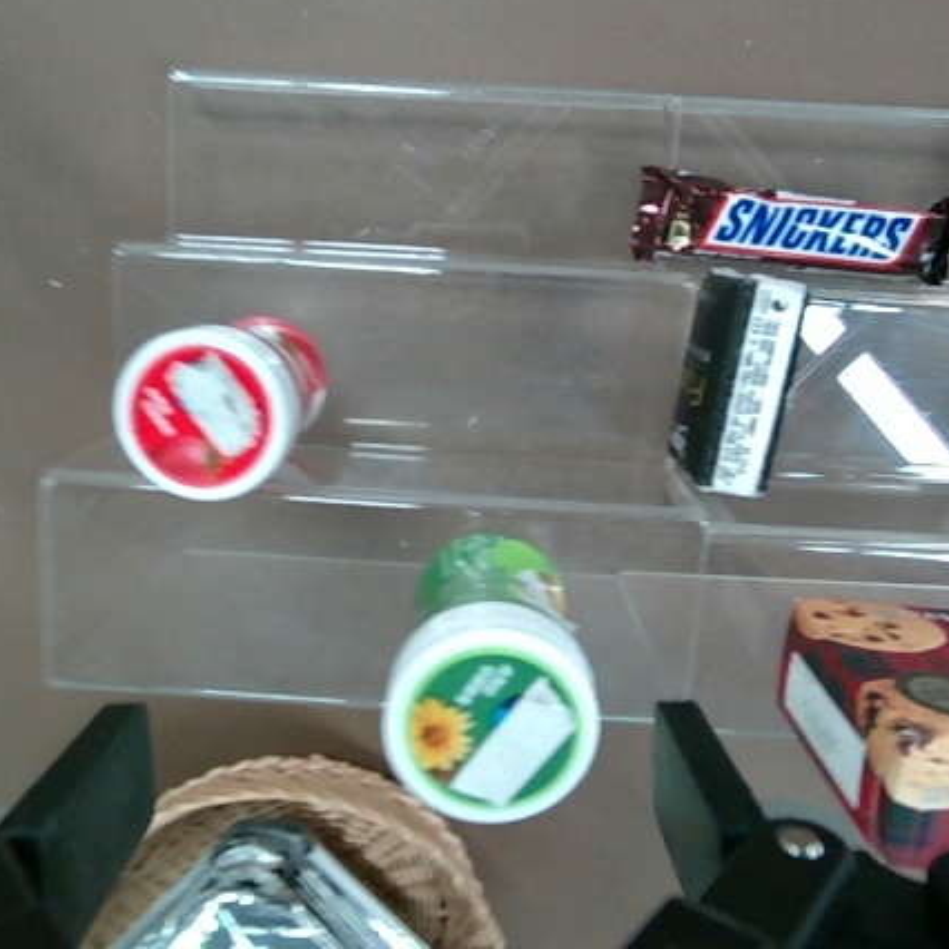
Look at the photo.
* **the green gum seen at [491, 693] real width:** 2.0 inches
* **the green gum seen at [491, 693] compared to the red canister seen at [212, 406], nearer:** the green gum
